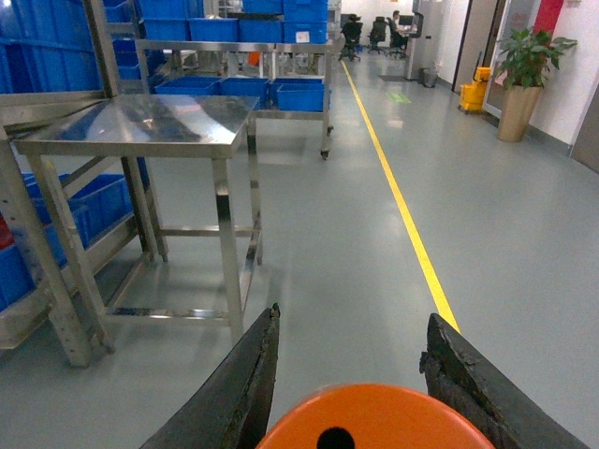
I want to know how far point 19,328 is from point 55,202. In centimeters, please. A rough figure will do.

36 centimeters

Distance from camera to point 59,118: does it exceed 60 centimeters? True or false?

True

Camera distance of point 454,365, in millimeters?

78 millimeters

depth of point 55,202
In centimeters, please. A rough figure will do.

103 centimeters

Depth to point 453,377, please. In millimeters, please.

78 millimeters

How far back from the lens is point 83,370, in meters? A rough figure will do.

1.28 meters

